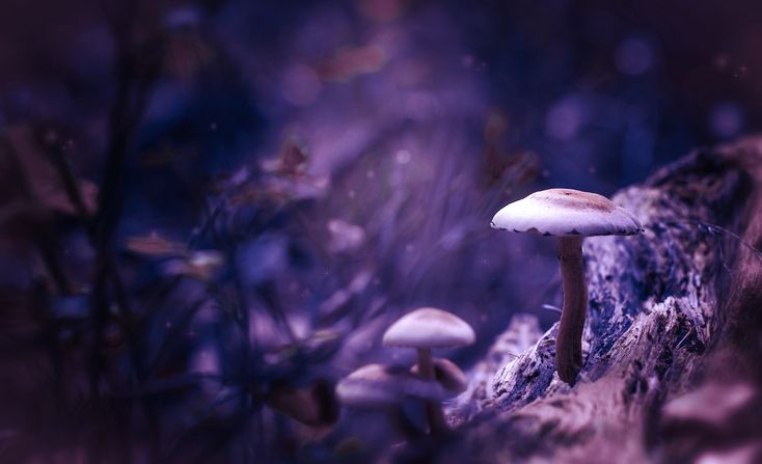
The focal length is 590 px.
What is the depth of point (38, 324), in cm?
24.5
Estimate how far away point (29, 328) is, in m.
0.247
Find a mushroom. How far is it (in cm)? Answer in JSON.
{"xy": [570, 235], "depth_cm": 18.5}
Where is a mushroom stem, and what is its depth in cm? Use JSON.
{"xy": [571, 309], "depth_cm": 22.1}
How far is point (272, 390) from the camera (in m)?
0.268
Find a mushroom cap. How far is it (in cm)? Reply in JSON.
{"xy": [567, 215], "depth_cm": 18.3}
